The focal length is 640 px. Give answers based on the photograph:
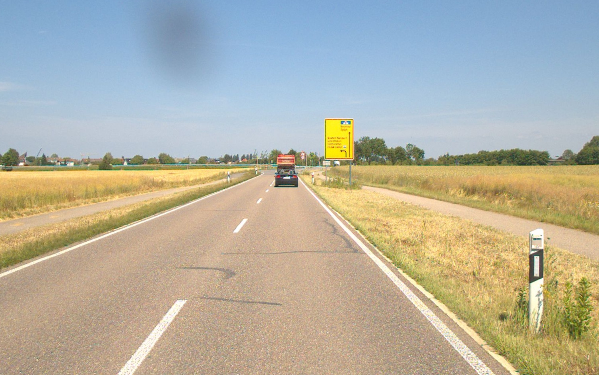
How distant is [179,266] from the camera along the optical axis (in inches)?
398

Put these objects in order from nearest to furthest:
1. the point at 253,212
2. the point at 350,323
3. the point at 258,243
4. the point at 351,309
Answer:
the point at 350,323 → the point at 351,309 → the point at 258,243 → the point at 253,212

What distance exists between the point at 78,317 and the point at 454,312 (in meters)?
3.99

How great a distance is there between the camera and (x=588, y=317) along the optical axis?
6827mm

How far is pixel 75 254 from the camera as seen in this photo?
11626 mm

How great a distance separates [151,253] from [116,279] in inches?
100

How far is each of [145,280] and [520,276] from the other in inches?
214

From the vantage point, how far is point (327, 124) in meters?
49.2

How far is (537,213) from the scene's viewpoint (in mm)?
22590

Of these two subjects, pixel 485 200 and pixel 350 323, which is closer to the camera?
pixel 350 323

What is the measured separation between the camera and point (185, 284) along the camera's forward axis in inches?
334

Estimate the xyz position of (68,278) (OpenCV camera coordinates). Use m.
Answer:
(-3.19, 1.20, 8.90)

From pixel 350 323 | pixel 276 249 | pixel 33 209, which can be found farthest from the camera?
pixel 33 209

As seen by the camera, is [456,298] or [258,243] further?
[258,243]

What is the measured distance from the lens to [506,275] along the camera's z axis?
31.6ft

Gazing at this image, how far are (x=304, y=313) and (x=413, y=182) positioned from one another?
46157 millimetres

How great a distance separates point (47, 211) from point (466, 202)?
63.6 feet

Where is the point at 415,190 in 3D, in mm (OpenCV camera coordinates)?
(7899, 219, 43589)

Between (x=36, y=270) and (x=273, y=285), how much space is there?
3883 mm

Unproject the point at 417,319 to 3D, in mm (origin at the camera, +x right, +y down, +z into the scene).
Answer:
(1226, 1300, 6691)

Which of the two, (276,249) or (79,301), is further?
(276,249)

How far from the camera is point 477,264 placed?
1079 centimetres

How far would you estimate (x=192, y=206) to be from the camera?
25.2 meters
